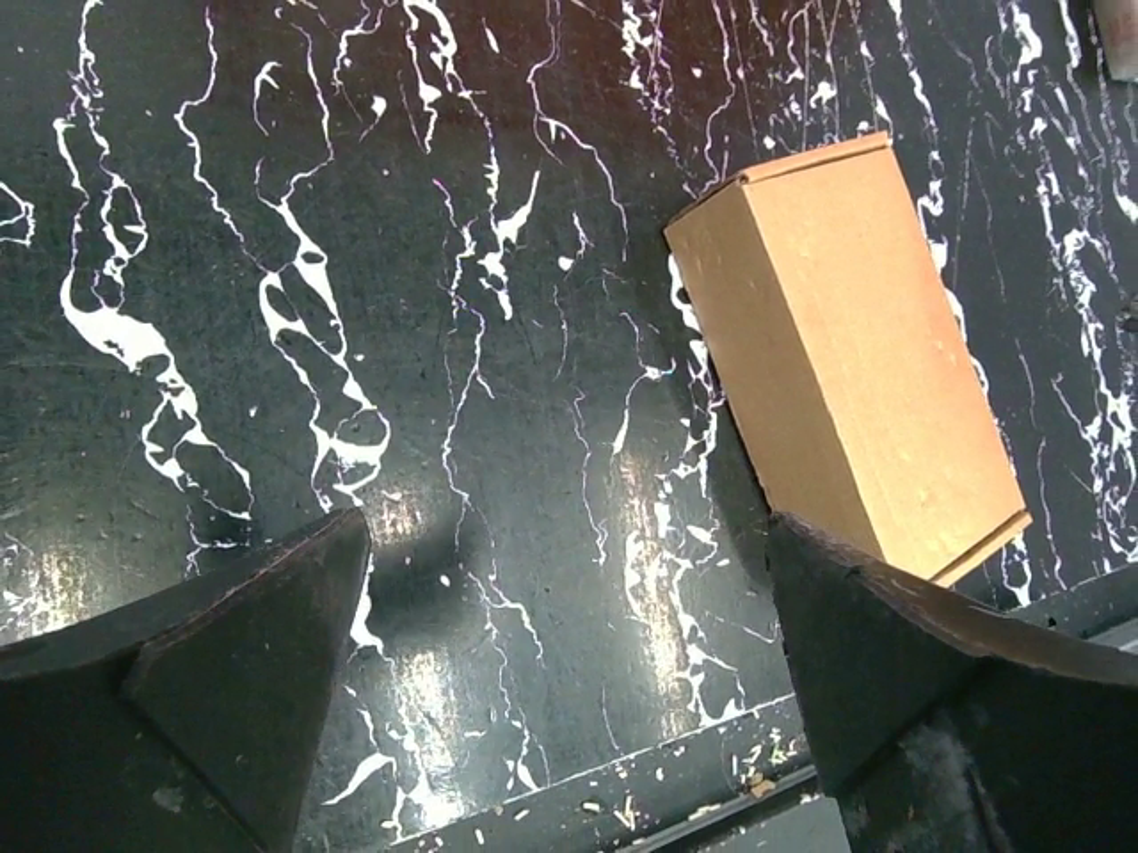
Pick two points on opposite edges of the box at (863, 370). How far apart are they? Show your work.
Actual size ≈ 10.5 cm
Edge pixels: (736, 418), (961, 334)
Size in the image = sqrt((961 - 736)^2 + (418 - 334)^2) = 240 px
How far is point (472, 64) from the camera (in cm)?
27.4
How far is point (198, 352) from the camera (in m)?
0.219
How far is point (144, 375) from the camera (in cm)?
21.2
